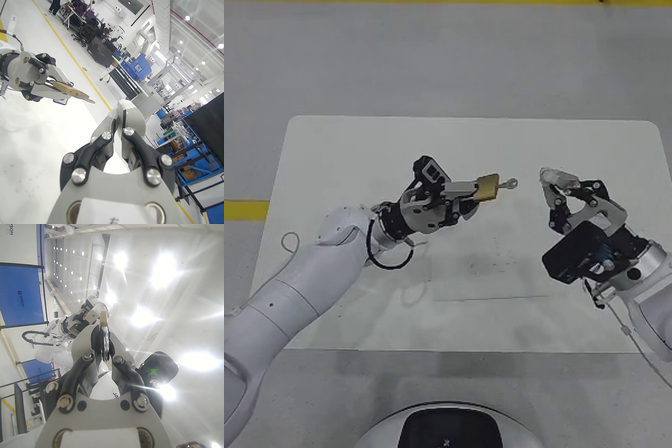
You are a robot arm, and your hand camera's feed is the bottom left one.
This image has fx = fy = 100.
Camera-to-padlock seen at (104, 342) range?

0.11m

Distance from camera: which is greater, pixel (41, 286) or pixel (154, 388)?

Pixel (41, 286)

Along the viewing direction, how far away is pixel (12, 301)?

2.20m

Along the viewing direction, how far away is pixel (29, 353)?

3.44m

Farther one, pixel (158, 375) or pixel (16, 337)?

Pixel (16, 337)

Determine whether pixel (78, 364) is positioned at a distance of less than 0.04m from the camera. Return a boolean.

False

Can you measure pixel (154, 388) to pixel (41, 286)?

3.20m

